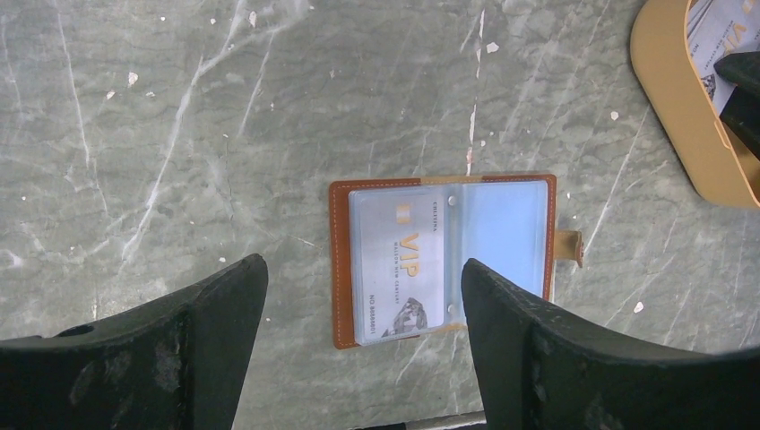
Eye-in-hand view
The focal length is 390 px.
The white credit card marked VIP sits 9.1 inches from the camera.
The physical length of the white credit card marked VIP comes to roughly 3.5 inches.
